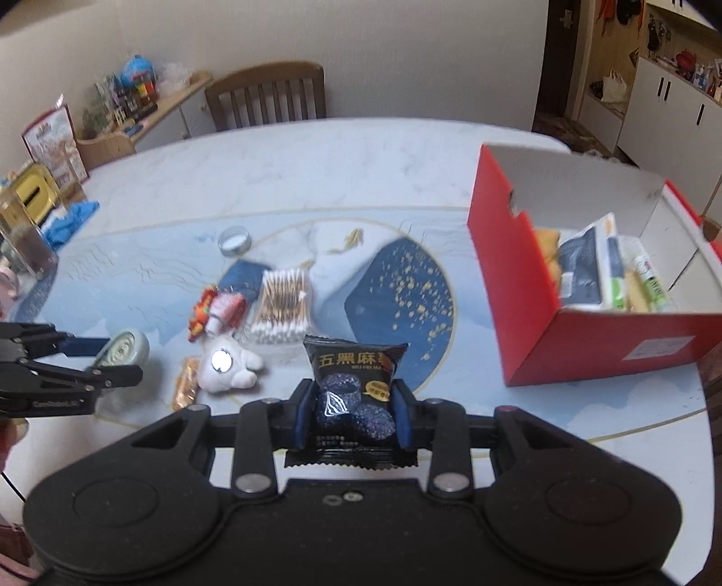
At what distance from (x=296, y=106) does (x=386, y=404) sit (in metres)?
1.282

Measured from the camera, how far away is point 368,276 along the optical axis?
340 millimetres

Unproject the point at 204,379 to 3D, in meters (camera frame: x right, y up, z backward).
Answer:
(-0.126, -0.060, -0.257)

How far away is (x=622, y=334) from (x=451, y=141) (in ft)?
1.481

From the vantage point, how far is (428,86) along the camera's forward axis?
1063 millimetres

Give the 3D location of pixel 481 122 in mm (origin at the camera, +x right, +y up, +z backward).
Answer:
(523, 768, -1168)

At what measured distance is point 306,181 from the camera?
458mm

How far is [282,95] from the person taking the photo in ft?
3.500

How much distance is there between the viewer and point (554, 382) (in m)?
0.251

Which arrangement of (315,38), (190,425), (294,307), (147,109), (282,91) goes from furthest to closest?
(282,91) → (315,38) → (147,109) → (294,307) → (190,425)

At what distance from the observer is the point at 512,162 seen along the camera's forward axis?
30.3 cm

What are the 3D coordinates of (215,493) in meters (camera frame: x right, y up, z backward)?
(-0.025, -0.034, -0.050)

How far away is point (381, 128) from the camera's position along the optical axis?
0.556 metres

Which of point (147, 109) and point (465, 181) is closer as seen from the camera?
point (465, 181)

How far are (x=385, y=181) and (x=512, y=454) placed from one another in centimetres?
43.2

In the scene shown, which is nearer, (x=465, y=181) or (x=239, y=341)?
(x=239, y=341)

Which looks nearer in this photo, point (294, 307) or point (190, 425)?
point (190, 425)

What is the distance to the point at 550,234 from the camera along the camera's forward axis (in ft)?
0.958

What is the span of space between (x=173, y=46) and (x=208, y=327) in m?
1.319

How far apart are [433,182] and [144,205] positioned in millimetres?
478

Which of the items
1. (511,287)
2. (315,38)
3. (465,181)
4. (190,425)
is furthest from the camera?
(315,38)

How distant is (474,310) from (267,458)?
277 mm

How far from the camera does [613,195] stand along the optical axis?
31.0 centimetres
